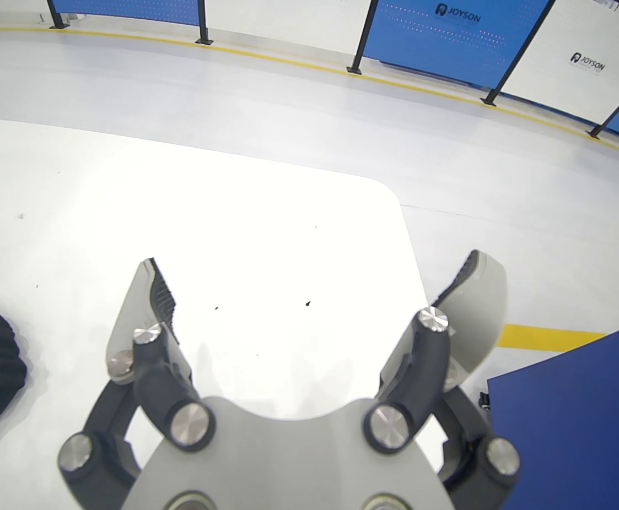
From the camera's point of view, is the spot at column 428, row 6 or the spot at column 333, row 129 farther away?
the spot at column 428, row 6
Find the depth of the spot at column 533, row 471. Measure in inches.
24.6 inches
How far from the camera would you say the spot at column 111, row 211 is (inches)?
11.7 inches
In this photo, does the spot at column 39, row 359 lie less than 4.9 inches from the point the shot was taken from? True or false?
false
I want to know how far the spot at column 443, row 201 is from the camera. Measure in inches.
60.5 inches
